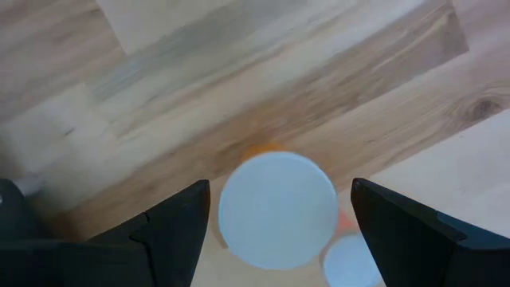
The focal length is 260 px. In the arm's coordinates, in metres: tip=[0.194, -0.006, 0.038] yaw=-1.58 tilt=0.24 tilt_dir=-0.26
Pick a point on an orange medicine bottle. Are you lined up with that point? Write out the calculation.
Orange medicine bottle: pixel (277, 209)
Spot straight below the gripper: (281, 190)
Offset right in the image: about -0.004 m
Offset up in the image: about -0.002 m
Image right, in the arm's axes = (cos(yaw), sin(yaw)) = (cos(-1.58), sin(-1.58)) = (-0.009, -1.000)
Image up, in the arm's axes = (-sin(yaw), cos(yaw)) = (1.000, -0.009)
Move = offset right * image right + offset up * image up = -0.004 * (-0.009, -1.000) + (-0.002) * (1.000, -0.009) = (-0.002, 0.004) m
Goal = tip + move = (0.194, -0.006) + (-0.002, 0.004) = (0.192, -0.002) m
Length of the move = sqrt((-0.002)^2 + 0.004^2) = 0.004 m
Lined up (within 0.02 m)? 0.004 < 0.02, so yes
